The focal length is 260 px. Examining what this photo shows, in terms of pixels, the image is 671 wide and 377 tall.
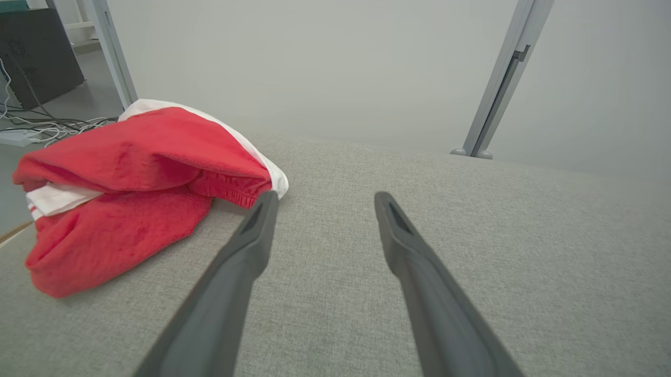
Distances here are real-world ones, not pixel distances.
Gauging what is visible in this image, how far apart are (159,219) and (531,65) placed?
72.6 centimetres

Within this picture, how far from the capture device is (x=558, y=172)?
372mm

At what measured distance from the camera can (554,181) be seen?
0.344m

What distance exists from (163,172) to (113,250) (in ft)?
0.223

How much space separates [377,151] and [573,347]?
1.007ft

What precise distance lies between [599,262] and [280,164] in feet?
1.168

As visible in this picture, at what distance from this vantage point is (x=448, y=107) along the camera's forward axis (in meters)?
0.620

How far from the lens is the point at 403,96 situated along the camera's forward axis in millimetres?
624

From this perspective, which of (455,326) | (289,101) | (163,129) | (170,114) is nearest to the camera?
(455,326)

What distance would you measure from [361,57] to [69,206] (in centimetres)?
57.4

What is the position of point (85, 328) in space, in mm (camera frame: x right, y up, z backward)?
(-174, -102, -169)

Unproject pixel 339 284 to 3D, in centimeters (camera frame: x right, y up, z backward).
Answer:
(0.4, -8.0, -20.2)

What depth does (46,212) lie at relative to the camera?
0.180m

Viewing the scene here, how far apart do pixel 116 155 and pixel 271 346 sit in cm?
17.5

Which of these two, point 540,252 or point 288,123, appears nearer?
point 540,252

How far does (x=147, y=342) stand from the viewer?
0.166 metres

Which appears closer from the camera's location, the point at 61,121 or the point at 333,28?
the point at 333,28

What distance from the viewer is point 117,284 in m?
0.196

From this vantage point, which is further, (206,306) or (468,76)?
(468,76)

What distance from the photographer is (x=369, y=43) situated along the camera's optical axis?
0.570 metres

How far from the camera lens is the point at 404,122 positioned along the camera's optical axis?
66.3 cm

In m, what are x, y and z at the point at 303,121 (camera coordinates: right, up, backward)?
(-0.086, 0.173, -0.711)

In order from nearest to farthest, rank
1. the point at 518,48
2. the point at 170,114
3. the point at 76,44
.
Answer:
the point at 170,114
the point at 518,48
the point at 76,44
